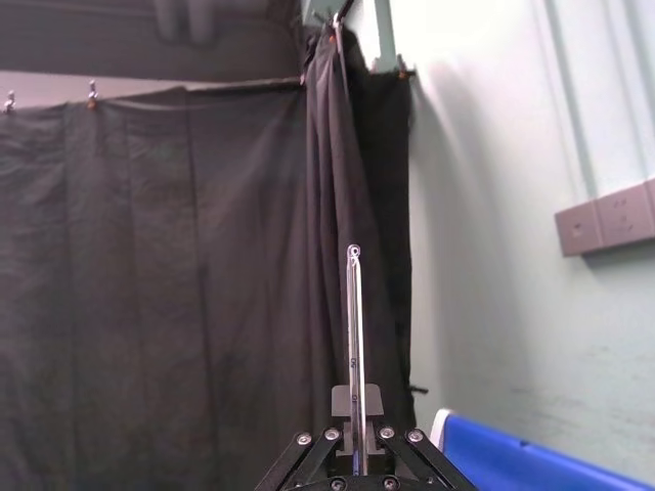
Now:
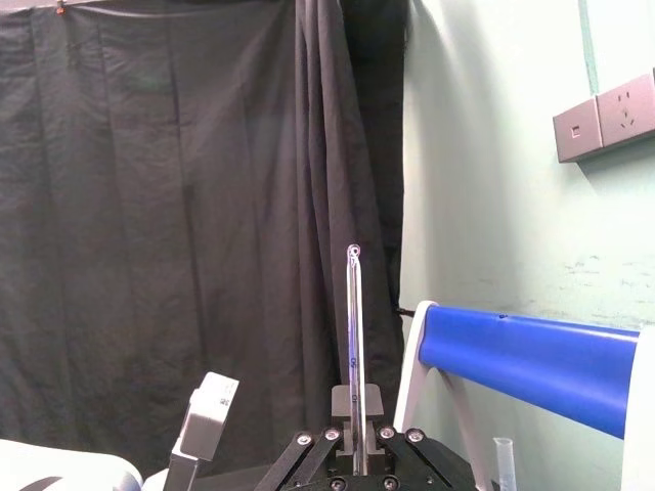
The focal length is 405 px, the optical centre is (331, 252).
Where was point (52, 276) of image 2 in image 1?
[65, 355]
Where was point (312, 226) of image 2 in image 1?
[324, 307]
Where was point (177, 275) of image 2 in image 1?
[189, 354]
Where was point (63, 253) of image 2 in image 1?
[78, 331]
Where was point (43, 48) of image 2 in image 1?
[73, 138]
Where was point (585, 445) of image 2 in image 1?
out of view
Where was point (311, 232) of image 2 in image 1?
[323, 314]
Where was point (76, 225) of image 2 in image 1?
[92, 304]
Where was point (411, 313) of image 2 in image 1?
[422, 390]
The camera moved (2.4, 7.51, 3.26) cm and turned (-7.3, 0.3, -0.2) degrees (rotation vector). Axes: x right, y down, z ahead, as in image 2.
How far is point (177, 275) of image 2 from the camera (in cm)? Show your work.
In image 1: (189, 354)
Lens distortion: small
Corrected for the turn = (189, 354) rotated by (7.3, -0.3, 0.2) degrees = (190, 300)
Disparity in y = 300 - 275 = 25 px
Pixels from centre = 300 - 252 = 48 px
Depth = (focal length · move down - pixels from centre · move ahead) / disparity = (405 · 7.51 - 48 · 3.26) / 25 = (3041.55 - 156.48) / 25 = 2885.07 / 25 = 115.4 cm
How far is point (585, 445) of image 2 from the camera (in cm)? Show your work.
In image 1: out of view, so can't triangulate
Estimated depth ≈ 72.7 cm
